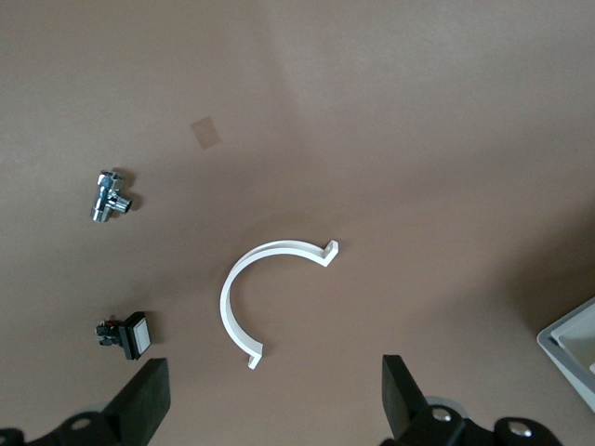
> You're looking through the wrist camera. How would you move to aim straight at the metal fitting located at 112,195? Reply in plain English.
Pointing the fingers straight at the metal fitting located at 112,195 calls for a shift of 7.7 in to the left and 3.0 in up.
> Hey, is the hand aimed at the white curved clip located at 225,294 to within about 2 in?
no
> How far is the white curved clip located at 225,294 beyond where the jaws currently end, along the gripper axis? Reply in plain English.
Moving straight along its axis, the tool tip reaches the level of the white curved clip located at 225,294 after 10.2 in.
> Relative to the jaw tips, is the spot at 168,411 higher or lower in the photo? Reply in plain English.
The spot at 168,411 is lower in the photo.
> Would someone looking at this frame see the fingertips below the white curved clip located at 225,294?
Yes.
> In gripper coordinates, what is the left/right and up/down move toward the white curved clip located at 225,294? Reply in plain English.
To line the gripper up with the white curved clip located at 225,294 in its own frame, it should move 3.1 in to the left and 1.6 in down.
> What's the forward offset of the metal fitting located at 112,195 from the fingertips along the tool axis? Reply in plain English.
The fingertips would draw level with the metal fitting located at 112,195 after a forward move of 9.3 in.
